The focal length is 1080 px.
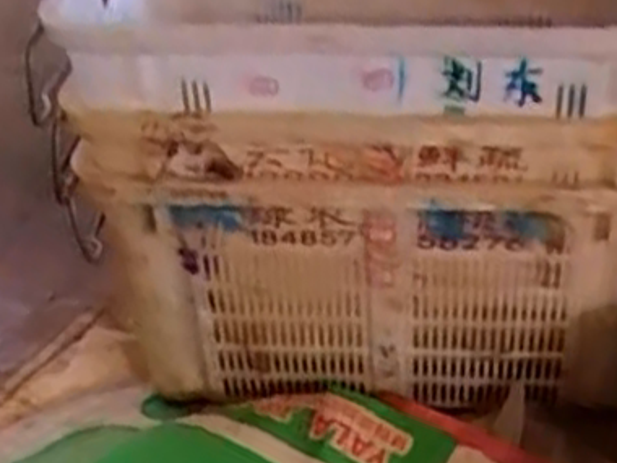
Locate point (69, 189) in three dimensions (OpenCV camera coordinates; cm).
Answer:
(-23.7, -4.1, 109.8)

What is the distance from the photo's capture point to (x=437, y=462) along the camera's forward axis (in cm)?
120.6

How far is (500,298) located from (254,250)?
10.79 inches

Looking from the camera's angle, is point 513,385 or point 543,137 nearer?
point 543,137

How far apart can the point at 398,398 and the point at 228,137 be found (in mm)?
401

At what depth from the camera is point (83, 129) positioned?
3.566ft

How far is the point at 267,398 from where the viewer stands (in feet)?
4.127

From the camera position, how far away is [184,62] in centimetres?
102.4

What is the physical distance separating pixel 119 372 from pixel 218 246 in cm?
30.1

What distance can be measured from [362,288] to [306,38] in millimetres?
294

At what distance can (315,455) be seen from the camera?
1191 mm

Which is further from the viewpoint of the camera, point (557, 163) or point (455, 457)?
point (455, 457)

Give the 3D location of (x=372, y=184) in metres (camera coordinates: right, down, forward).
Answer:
(0.063, -0.046, 1.066)

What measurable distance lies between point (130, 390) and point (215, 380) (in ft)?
0.396

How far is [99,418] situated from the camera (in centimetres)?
130.8

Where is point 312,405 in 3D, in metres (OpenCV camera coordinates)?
(0.005, 0.198, 1.229)

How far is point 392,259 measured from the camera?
112.9cm

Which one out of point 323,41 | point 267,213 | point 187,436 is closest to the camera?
point 323,41

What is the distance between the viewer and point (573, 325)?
1.208 m

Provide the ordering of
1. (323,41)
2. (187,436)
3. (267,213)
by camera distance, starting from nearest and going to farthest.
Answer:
(323,41), (267,213), (187,436)

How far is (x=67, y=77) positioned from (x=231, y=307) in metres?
0.309

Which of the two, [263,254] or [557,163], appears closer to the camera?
[557,163]

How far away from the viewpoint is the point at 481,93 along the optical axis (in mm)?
987
